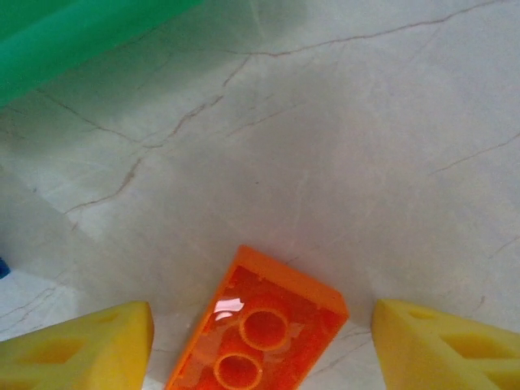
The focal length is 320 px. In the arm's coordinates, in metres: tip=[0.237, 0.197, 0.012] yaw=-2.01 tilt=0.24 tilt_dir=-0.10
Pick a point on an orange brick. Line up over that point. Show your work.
Orange brick: pixel (252, 341)
Spot straight below the gripper: (261, 316)
Error right in the image ≈ -0.002 m
Error up in the image ≈ -0.001 m
Image right, in the arm's axes = (cos(yaw), sin(yaw)) = (cos(-2.01), sin(-2.01)) = (-0.425, -0.905)
Image up, in the arm's axes = (-sin(yaw), cos(yaw)) = (0.905, -0.425)
Move = error right × image right + error up × image up = -0.002 × (-0.425, -0.905) + (-0.001) × (0.905, -0.425) = (0.000, 0.002) m
Goal = tip + move = (0.237, 0.197) + (0.000, 0.002) = (0.237, 0.199) m
Distance to move = √(0.000² + 0.002²) = 0.002 m
Lined up to begin with (within 0.02 m)? 0.002 < 0.02, so yes
